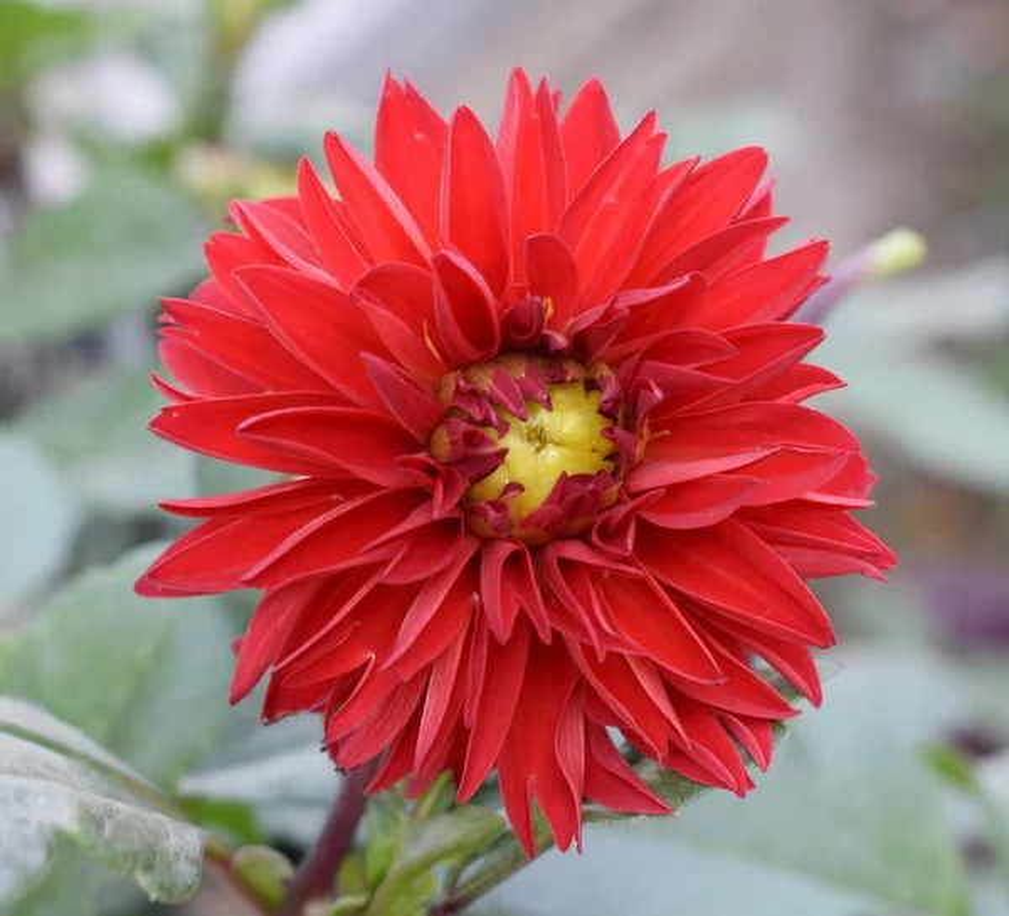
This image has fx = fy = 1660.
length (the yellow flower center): 0.8 inches
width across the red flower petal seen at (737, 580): 0.4 inches
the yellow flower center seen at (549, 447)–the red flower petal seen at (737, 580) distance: 1.2 inches
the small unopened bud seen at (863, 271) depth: 10.5 inches
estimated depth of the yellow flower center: 8.4 inches
